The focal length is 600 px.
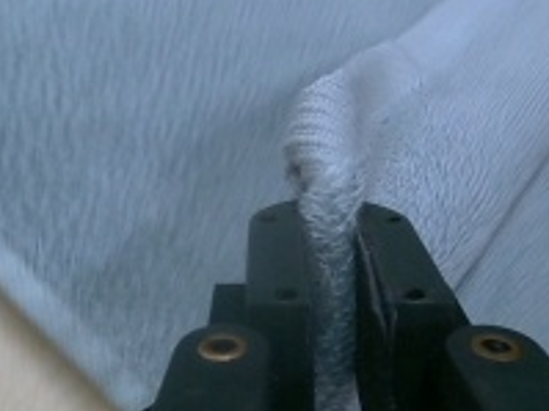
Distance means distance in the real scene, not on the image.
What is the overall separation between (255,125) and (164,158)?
3.1cm

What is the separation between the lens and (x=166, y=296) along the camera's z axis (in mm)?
125

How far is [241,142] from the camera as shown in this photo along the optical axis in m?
0.171

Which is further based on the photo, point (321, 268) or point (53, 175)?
point (53, 175)

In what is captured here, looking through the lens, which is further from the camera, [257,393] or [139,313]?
[139,313]

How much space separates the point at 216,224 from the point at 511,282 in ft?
0.324

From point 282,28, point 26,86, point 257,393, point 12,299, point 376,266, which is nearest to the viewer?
point 257,393

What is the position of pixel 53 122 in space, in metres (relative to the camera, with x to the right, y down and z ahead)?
(-0.052, -0.020, 0.142)

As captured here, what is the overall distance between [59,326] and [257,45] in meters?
0.113

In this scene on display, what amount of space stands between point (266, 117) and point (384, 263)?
9.9cm

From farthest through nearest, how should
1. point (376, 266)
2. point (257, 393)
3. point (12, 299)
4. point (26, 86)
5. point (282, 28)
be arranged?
1. point (282, 28)
2. point (26, 86)
3. point (12, 299)
4. point (376, 266)
5. point (257, 393)

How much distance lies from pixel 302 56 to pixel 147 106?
0.059 metres

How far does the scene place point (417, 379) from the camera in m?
0.077

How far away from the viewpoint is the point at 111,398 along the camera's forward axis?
0.335ft

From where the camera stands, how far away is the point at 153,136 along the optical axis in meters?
0.160

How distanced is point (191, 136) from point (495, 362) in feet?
0.375

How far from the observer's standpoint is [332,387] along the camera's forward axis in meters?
0.094

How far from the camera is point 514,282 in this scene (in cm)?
18.8

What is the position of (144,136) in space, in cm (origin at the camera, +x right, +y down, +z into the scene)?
(-3.4, -1.8, 15.8)

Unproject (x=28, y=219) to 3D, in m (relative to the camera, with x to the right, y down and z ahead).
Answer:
(-0.050, 0.003, 0.122)

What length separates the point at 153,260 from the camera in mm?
131

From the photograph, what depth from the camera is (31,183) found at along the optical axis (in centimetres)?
12.8
